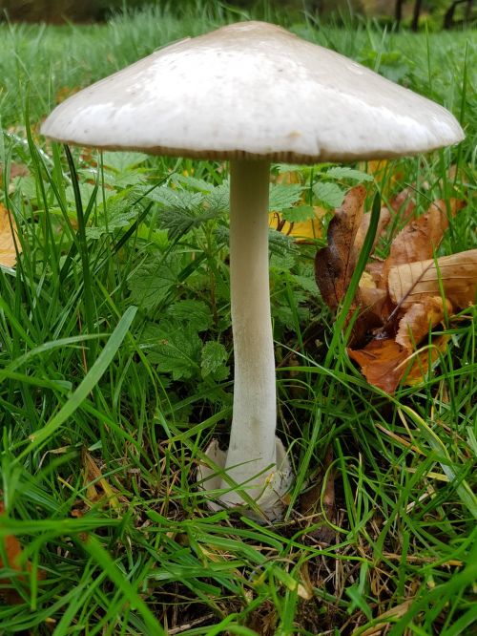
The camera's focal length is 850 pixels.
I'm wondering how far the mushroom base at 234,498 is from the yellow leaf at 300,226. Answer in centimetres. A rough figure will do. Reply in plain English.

Straight-line distance, the yellow leaf at 300,226 to the mushroom base at 234,498: 15cm.

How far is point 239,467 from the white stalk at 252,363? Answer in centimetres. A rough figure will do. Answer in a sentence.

distance from point 239,467 to the white stalk at 252,363 is roughly 4cm

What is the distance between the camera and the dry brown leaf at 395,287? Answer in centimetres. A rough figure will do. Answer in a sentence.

The estimated depth of the dry brown leaf at 395,287 from the camera is 33cm.

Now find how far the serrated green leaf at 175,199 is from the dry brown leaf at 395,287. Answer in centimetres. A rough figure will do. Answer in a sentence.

In the real scene, the dry brown leaf at 395,287 and the serrated green leaf at 175,199 are separated by 9cm, point to point.

